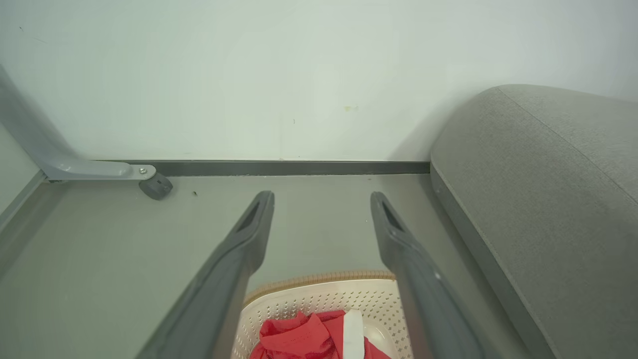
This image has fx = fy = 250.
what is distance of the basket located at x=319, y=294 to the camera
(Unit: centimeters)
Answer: 35.7cm
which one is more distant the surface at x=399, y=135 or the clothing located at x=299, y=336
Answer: The surface at x=399, y=135
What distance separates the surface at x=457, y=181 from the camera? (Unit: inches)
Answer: 20.9in
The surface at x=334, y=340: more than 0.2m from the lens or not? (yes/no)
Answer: Yes
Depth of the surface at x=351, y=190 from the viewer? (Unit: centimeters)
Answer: 64.4cm
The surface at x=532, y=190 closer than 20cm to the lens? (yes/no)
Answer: No
